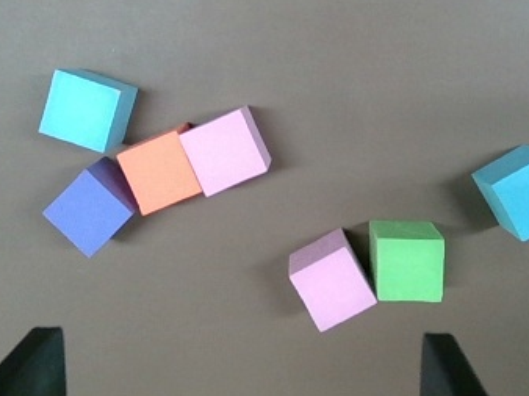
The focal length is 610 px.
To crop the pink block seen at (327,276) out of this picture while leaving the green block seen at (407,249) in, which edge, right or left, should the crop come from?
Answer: left
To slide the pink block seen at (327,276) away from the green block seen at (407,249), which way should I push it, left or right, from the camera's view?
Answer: left
